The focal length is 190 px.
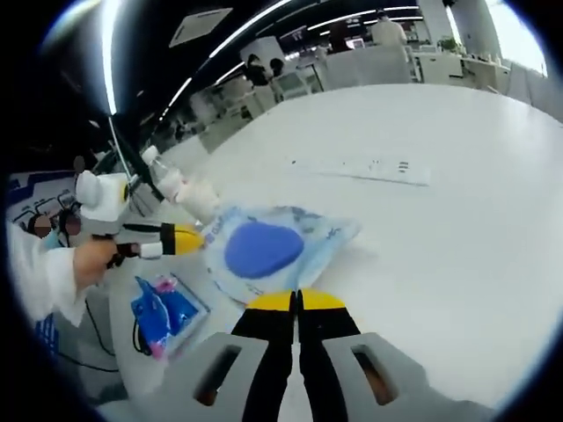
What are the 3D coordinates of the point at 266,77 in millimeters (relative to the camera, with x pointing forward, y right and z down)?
(2875, -469, -2402)

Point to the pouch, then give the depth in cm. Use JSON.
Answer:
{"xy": [264, 251], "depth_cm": 19.6}

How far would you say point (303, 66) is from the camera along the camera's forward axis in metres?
2.616

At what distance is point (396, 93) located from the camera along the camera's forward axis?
17.65 inches

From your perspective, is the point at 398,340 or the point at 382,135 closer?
the point at 398,340

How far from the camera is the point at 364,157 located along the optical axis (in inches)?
10.83

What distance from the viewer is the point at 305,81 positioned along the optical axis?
7.499 ft

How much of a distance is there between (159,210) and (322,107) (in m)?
0.667

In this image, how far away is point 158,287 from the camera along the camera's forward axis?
21.4 centimetres

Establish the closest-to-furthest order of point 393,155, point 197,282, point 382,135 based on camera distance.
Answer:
point 197,282, point 393,155, point 382,135

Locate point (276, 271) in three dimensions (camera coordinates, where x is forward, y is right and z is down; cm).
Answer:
(17.1, -1.5, 6.3)

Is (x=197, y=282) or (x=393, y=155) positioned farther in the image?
(x=393, y=155)

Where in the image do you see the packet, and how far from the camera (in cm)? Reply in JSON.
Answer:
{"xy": [163, 309], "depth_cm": 16.1}

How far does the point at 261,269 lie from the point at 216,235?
0.367 ft

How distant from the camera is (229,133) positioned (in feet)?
14.541

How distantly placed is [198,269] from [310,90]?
110.53 inches

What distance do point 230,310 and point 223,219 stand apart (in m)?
0.137

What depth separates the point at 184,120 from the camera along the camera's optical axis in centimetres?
412.5

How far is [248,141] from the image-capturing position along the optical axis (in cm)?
58.9
